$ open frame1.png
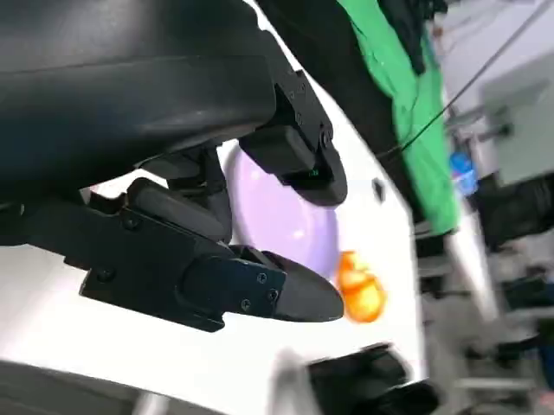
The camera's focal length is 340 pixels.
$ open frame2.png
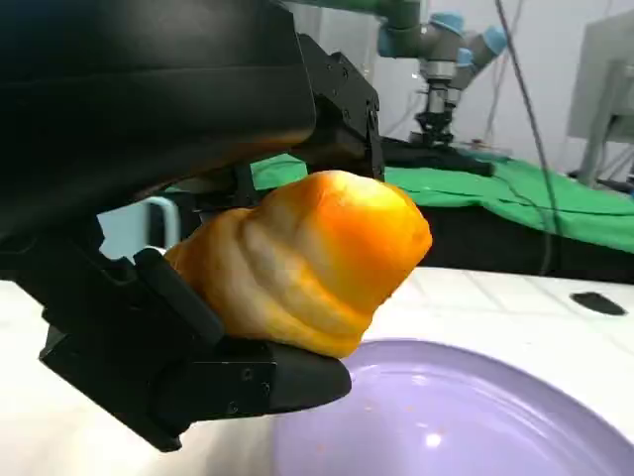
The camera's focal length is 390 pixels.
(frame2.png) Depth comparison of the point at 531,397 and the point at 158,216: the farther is the point at 158,216.
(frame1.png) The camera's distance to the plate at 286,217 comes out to 42.2 cm.
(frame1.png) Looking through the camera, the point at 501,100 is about 119.9 cm away.
